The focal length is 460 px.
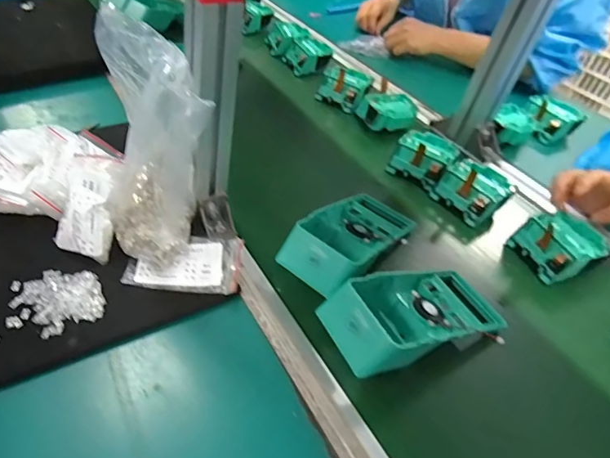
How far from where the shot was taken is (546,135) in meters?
0.807

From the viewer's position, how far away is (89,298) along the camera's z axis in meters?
0.423

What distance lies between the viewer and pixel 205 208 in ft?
1.726

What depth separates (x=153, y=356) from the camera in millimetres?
403

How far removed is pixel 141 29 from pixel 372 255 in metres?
0.315

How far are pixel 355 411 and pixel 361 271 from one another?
134mm

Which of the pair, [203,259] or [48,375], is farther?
[203,259]

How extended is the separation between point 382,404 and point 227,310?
167 mm

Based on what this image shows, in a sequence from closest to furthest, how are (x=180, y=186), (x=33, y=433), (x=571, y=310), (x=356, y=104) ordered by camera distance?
1. (x=33, y=433)
2. (x=180, y=186)
3. (x=571, y=310)
4. (x=356, y=104)

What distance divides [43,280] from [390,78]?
2.629 ft

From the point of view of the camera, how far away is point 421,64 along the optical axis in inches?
40.10

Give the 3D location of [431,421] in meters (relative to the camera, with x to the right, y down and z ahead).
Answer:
(0.158, 0.249, 0.634)

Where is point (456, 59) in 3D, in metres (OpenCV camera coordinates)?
(0.291, -0.337, 0.978)

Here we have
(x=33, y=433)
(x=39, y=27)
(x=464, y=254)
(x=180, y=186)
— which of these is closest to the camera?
(x=33, y=433)

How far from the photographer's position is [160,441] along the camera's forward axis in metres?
0.368

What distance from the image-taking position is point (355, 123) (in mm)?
792

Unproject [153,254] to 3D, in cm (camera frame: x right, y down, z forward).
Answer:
(-16.1, 2.7, 46.2)

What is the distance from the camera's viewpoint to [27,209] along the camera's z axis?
1.581 feet

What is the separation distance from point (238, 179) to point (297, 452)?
0.324 meters

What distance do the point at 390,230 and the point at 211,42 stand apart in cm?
30.7

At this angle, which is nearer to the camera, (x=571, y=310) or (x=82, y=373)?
(x=82, y=373)

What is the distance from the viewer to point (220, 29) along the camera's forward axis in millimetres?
400
